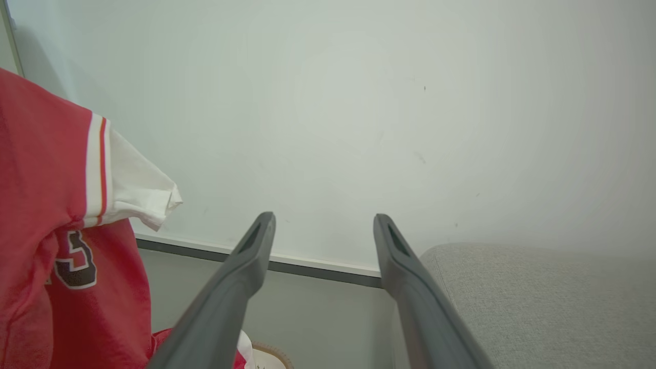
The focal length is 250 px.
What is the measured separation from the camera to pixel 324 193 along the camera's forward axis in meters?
0.715

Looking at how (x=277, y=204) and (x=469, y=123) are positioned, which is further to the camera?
(x=277, y=204)

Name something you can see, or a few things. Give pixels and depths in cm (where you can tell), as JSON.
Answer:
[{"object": "seat", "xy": [537, 296], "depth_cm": 30.5}, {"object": "garment", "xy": [46, 179]}]

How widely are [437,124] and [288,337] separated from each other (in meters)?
0.647

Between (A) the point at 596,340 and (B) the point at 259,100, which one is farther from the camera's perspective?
(B) the point at 259,100

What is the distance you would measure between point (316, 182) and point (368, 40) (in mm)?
364

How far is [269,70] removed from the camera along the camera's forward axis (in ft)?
1.999

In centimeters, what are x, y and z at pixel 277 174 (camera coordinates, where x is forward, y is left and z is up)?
(71.8, 14.5, 8.4)

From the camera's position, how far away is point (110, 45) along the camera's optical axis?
2.123 ft

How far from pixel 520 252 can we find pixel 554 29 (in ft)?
1.530

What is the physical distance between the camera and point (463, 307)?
0.321m

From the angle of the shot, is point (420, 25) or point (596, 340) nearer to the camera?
point (596, 340)

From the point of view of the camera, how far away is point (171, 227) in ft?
2.845

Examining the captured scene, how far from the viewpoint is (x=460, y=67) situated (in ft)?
1.762

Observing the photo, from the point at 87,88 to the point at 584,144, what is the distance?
1.343 metres

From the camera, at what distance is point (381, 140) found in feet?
2.066

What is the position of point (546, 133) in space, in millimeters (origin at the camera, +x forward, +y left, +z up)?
(553, -503, 161)

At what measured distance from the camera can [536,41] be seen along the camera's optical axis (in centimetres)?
49.1
